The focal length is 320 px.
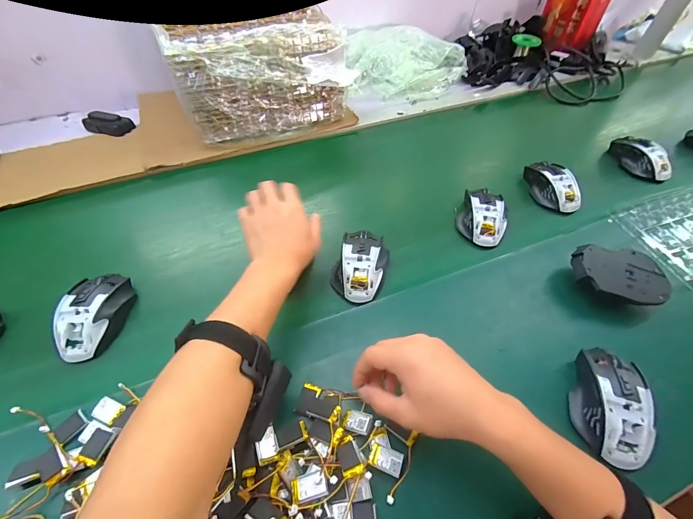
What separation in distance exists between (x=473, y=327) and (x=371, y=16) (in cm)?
100.5

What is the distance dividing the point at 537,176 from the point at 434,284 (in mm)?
297

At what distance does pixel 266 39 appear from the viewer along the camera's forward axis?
53.0 cm

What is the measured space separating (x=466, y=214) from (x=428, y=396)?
33.1 cm

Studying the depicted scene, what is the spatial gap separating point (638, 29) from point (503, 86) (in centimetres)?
56.1

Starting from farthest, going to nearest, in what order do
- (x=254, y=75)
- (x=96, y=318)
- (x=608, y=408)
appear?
(x=254, y=75) > (x=96, y=318) > (x=608, y=408)

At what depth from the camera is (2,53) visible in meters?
0.624

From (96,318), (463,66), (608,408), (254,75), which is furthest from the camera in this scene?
(463,66)

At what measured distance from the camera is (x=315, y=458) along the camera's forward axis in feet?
1.029

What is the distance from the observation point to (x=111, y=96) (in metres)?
0.745

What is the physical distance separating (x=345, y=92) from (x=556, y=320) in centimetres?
55.1

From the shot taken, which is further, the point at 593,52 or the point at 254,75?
the point at 593,52

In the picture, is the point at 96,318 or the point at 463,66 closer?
the point at 96,318

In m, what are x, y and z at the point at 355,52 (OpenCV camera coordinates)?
(0.020, -0.494, 0.766)

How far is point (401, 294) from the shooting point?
447 mm

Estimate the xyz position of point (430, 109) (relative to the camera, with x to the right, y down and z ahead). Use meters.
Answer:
(0.194, -0.347, 0.744)

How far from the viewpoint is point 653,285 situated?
1.344 ft

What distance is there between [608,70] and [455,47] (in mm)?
438

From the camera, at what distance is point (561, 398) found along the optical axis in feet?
1.165

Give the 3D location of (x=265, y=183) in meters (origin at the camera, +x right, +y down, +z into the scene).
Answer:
(-0.105, -0.098, 0.416)

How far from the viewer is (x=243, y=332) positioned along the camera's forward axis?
261 millimetres

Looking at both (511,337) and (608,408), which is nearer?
(608,408)

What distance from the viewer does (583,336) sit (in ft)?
1.334
